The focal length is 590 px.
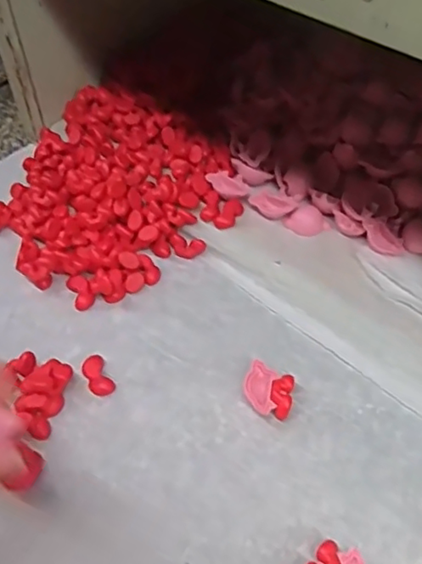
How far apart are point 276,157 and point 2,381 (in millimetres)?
311

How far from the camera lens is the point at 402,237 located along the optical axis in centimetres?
46.8

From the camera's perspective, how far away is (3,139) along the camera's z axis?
58.4 centimetres

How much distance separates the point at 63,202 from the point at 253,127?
177 millimetres

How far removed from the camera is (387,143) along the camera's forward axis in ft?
1.650

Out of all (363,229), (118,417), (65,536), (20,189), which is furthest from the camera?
(20,189)

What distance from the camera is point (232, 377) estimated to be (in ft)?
1.365

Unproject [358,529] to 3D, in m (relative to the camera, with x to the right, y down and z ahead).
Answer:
(0.089, 0.149, 0.356)

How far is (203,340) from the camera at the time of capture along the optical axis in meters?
0.436

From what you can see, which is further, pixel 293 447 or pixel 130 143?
pixel 130 143

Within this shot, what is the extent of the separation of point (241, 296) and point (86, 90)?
0.262 meters

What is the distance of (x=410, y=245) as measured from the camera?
0.465 metres

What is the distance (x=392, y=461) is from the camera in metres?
0.381

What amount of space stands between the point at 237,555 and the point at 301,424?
0.094 metres

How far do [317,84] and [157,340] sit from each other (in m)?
0.277

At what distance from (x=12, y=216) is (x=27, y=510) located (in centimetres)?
24.6

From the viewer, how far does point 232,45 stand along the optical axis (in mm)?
596

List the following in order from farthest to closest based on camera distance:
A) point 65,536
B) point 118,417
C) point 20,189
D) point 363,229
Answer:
1. point 20,189
2. point 363,229
3. point 118,417
4. point 65,536

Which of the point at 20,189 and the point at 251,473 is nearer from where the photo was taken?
the point at 251,473

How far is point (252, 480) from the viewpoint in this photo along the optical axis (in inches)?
14.76

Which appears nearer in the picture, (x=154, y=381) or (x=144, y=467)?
(x=144, y=467)

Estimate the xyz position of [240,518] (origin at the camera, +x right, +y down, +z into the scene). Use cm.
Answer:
(1.8, 14.2, 36.0)

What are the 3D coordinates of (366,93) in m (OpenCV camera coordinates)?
(0.137, -0.166, 0.513)
